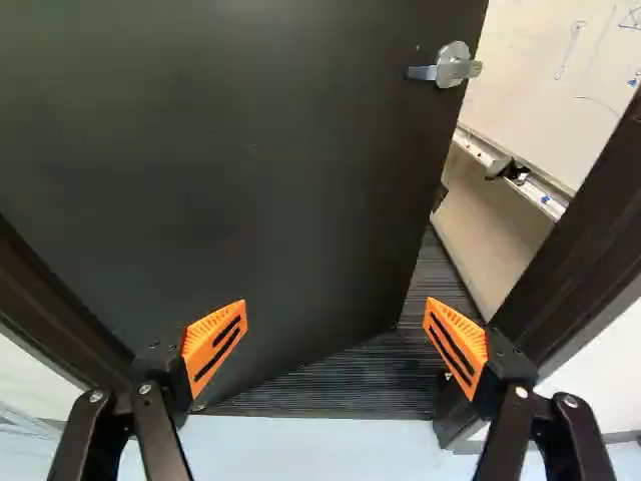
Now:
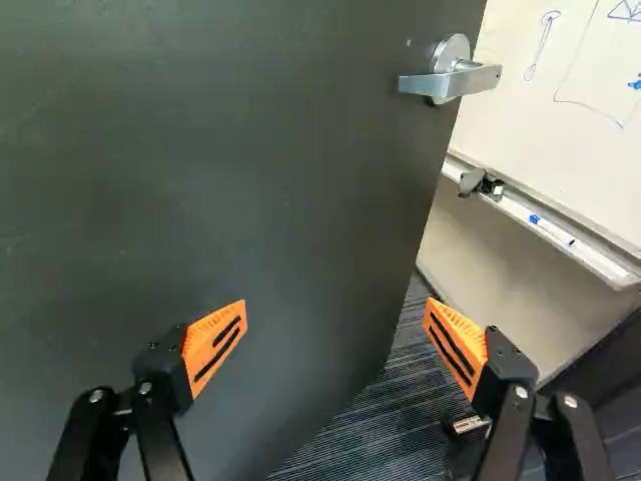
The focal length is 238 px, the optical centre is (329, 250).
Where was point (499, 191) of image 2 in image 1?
[523, 177]
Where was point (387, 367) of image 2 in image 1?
[397, 327]
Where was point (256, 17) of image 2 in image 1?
[326, 37]
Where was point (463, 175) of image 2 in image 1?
[493, 162]
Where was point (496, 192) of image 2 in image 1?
[520, 178]
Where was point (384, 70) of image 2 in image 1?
[397, 64]
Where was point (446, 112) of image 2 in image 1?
[451, 95]
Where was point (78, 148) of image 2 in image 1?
[247, 90]
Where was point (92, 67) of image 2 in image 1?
[259, 57]
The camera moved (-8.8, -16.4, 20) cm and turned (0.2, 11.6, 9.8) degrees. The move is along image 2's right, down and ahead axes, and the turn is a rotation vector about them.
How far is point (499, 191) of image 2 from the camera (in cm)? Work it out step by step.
Match in image 1: (523, 177)
Lens distortion: small
Corrected for the turn = (523, 177) rotated by (-0.2, -11.6, -9.8) degrees = (441, 162)
Shift in x = 441 − 499 = -58 px
Pixels from centre = 441 − 329 = 112 px
Depth = (focal length × move right − pixels from centre × move ahead) ÷ shift = (238 × (-8.8) − 112 × 20) ÷ (-58) = (-2094.4 − 2240) ÷ (-58) = -4334.4 ÷ (-58) = 74.7 cm
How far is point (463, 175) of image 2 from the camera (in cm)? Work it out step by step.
Match in image 1: (493, 162)
Lens distortion: small
Corrected for the turn = (493, 162) rotated by (-0.2, -11.6, -9.8) degrees = (415, 152)
Shift in x = 415 − 463 = -48 px
Pixels from centre = 415 − 329 = 86 px
Depth = (focal length × move right − pixels from centre × move ahead) ÷ shift = (238 × (-8.8) − 86 × 20) ÷ (-48) = (-2094.4 − 1720) ÷ (-48) = -3814.4 ÷ (-48) = 79.5 cm
